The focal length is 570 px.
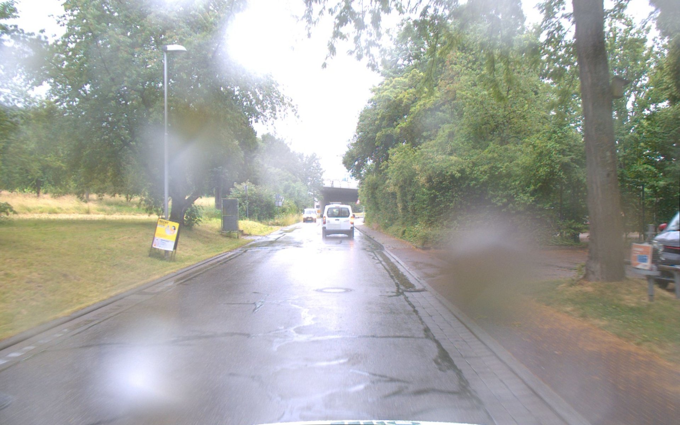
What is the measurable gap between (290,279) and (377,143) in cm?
2205

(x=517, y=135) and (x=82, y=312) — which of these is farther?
(x=517, y=135)

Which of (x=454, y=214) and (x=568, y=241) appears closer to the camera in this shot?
(x=568, y=241)

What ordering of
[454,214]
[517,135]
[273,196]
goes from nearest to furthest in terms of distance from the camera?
[454,214] < [517,135] < [273,196]

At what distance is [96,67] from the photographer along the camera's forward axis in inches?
818

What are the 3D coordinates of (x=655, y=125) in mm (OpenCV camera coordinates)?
(11427, -2949, 21103)

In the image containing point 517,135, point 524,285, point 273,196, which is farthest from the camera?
point 273,196

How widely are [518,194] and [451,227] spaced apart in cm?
277

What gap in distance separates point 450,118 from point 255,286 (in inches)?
738

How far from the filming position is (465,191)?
889 inches

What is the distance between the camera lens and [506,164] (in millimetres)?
21237

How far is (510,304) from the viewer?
29.7 feet

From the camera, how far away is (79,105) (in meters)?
24.4

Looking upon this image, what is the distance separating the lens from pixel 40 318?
8.65 meters

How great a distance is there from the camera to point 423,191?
24211 mm

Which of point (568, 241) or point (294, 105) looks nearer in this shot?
point (568, 241)

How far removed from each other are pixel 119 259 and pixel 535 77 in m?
17.6

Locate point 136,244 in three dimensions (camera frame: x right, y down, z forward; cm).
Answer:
(-671, 109, 1838)

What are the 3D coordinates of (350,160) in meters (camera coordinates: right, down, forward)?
(0.32, -3.35, 41.65)

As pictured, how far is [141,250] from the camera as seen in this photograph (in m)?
17.7

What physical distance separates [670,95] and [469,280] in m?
19.7

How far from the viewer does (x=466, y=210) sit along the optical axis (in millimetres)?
22463

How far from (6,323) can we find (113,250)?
8112 mm
